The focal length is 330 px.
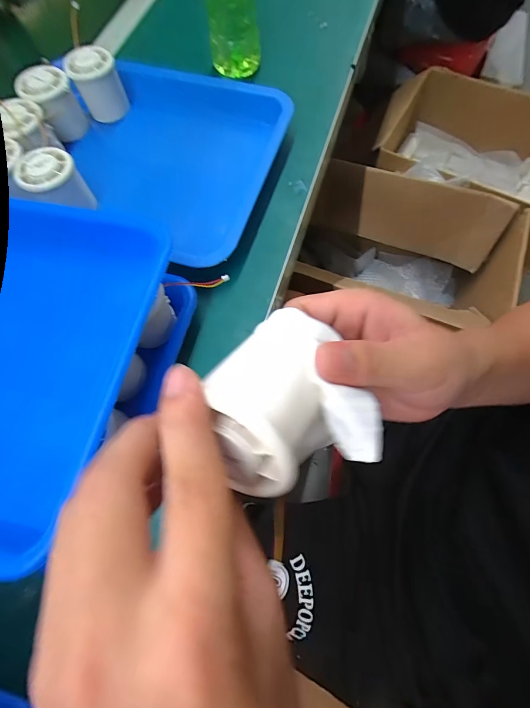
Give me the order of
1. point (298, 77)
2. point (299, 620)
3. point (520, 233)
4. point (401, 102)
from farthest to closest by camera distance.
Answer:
point (401, 102)
point (298, 77)
point (520, 233)
point (299, 620)

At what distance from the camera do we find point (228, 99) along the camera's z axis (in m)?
0.404

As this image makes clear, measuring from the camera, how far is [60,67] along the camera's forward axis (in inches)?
15.04

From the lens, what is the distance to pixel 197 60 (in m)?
0.560

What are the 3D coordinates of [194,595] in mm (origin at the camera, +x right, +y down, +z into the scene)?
(-18, 63, 88)

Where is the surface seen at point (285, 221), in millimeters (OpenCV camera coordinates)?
(23, -148, 365)

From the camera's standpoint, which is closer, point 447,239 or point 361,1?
point 361,1

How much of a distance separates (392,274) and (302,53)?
0.597 metres

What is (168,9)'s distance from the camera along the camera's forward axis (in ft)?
1.609

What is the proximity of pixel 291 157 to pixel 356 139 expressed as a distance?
3.471 ft

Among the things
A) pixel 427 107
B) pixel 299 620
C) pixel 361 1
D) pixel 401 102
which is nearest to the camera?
pixel 299 620

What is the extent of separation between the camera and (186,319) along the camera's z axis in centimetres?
31.5

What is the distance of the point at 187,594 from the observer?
88mm

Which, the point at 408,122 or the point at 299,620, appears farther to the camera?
the point at 408,122

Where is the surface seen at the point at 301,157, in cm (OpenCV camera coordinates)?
(4.4, -23.8, 39.3)

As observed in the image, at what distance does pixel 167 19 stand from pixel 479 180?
3.138ft

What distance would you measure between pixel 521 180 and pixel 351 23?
2.208ft

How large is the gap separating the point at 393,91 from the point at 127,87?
3.280 ft

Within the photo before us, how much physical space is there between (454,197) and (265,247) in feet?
2.083

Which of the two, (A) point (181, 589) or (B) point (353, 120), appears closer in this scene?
(A) point (181, 589)

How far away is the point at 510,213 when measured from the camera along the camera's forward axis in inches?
28.81

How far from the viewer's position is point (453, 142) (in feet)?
3.266

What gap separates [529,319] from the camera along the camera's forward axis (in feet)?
0.920
